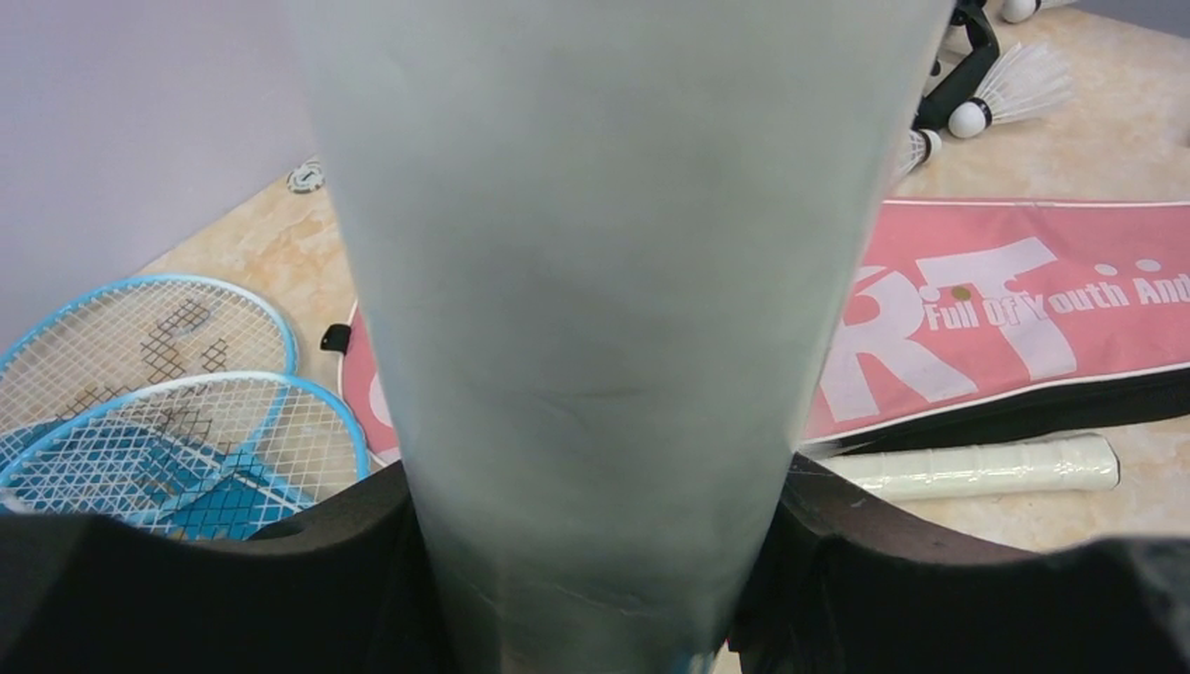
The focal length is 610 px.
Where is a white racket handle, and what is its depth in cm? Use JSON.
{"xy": [1060, 464], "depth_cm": 32.2}
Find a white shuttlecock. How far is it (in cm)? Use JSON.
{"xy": [1026, 87], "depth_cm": 47.6}
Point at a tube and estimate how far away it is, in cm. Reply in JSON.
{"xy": [609, 162], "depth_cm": 4.8}
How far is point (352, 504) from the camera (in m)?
0.085
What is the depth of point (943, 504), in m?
0.336
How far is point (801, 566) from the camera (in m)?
0.076
